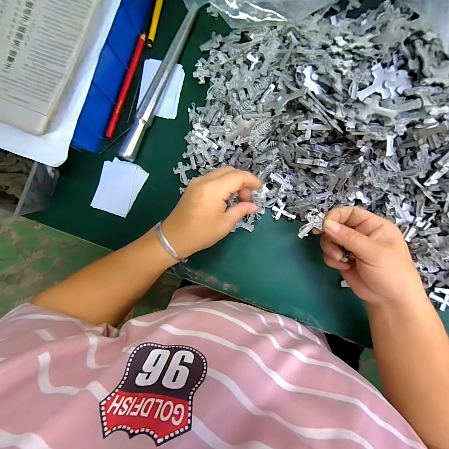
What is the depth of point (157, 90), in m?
0.298
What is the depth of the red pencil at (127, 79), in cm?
31.6
